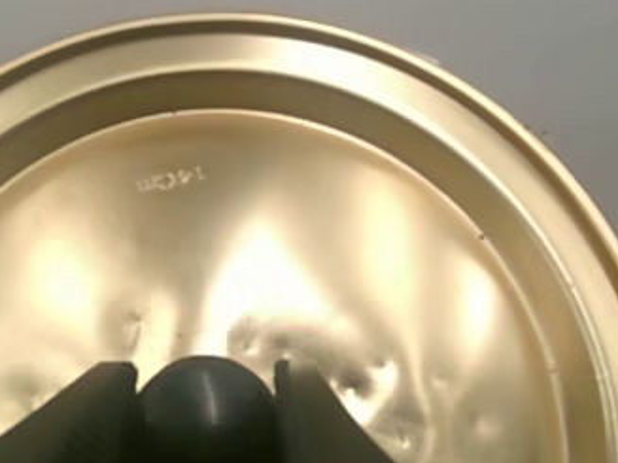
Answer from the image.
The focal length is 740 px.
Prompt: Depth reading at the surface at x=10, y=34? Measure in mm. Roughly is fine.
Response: 279

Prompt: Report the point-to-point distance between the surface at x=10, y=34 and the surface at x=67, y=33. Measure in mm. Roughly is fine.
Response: 21

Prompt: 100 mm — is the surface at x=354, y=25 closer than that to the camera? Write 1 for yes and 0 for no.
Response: 0

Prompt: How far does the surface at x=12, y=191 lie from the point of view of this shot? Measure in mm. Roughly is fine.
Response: 154

